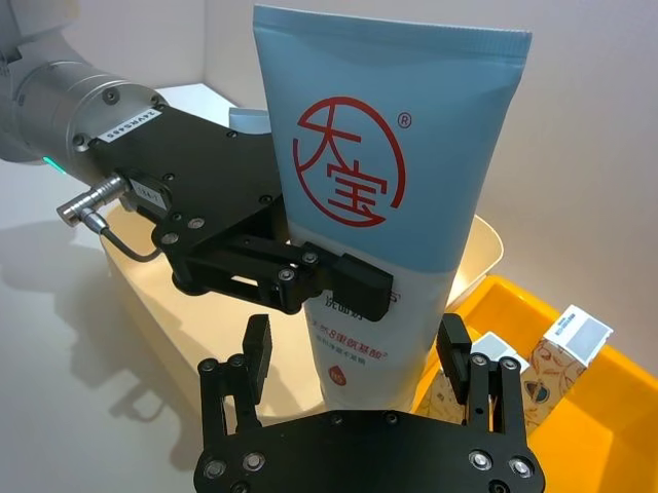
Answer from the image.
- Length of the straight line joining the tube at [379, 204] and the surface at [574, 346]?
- 26.4 centimetres.
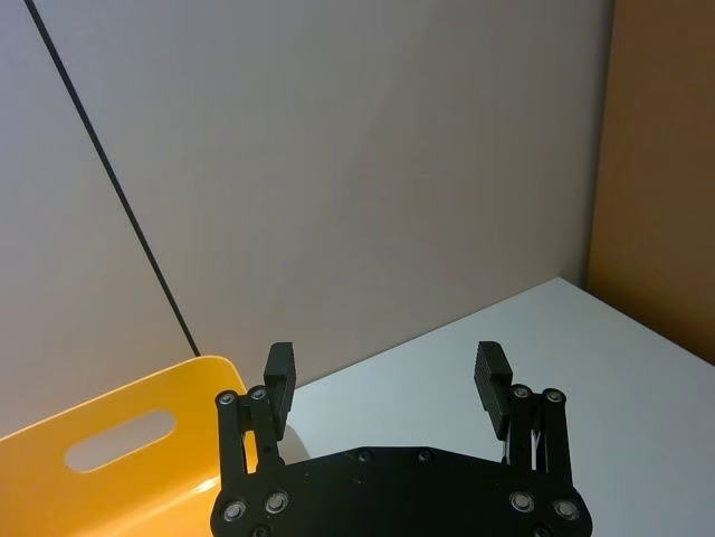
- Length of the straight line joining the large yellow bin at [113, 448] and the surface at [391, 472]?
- 39.8 centimetres.
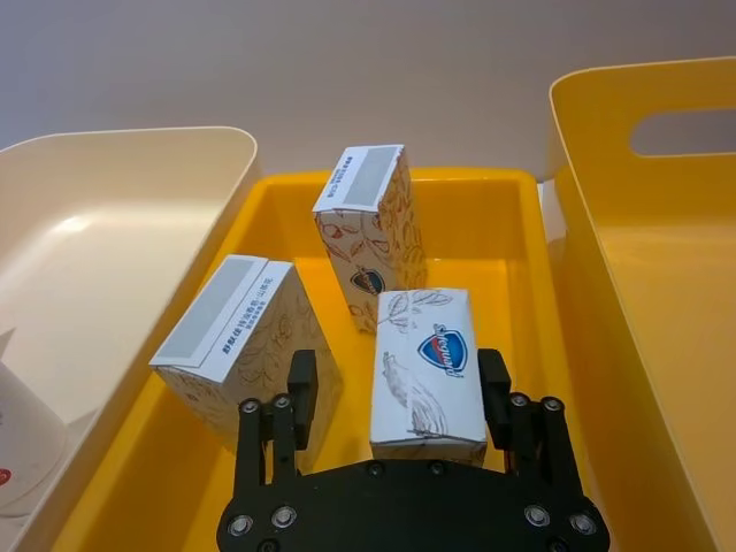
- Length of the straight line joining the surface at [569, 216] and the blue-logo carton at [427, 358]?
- 9.8 centimetres.
